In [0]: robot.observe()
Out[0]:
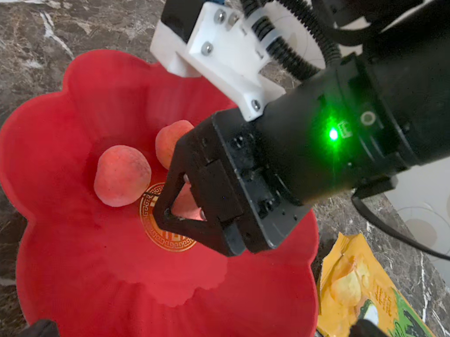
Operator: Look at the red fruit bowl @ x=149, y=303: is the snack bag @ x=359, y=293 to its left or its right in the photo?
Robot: right
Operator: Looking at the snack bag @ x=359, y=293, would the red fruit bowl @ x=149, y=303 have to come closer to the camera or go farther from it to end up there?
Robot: farther
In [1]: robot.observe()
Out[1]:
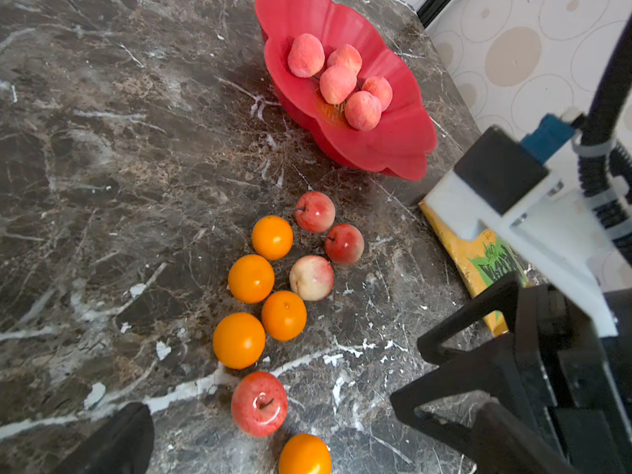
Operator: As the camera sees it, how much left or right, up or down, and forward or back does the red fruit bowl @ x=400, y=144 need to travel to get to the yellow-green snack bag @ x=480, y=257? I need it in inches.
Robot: 4.1 inches right / 5.4 inches down / 0.0 inches back
